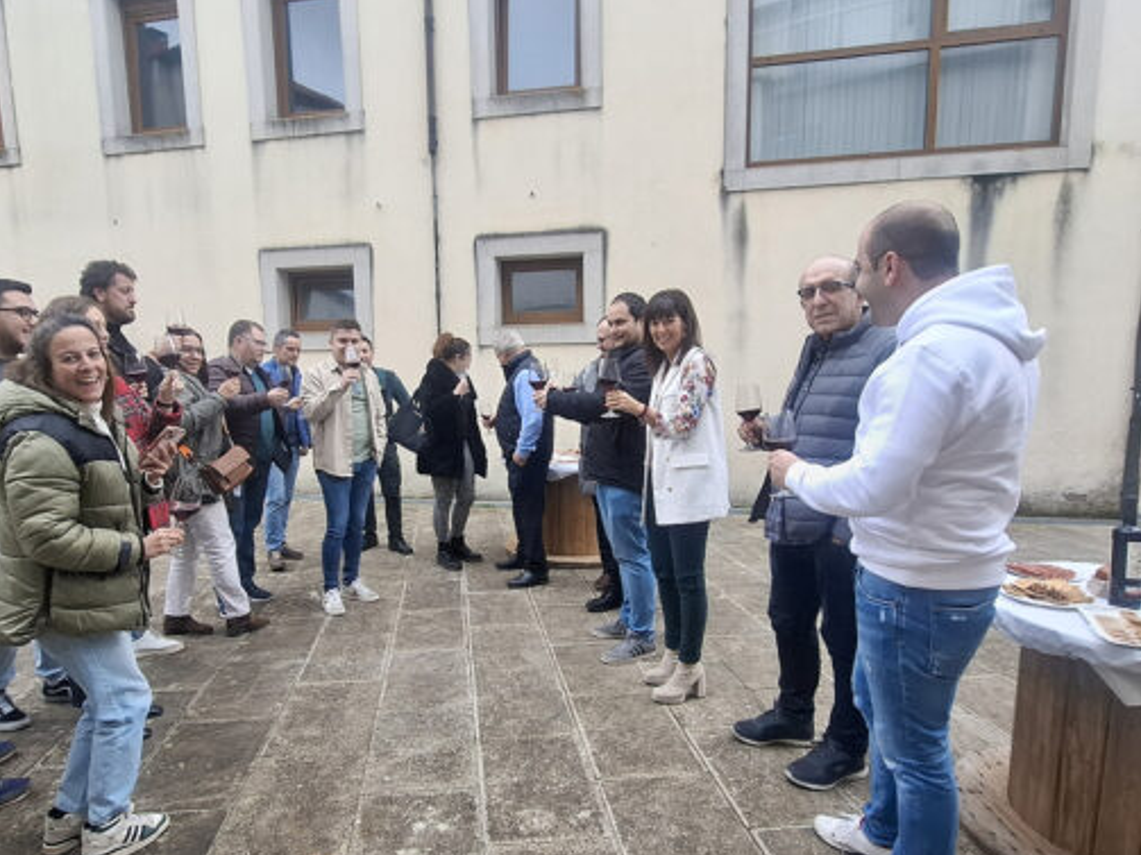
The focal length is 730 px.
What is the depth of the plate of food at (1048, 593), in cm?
236.5
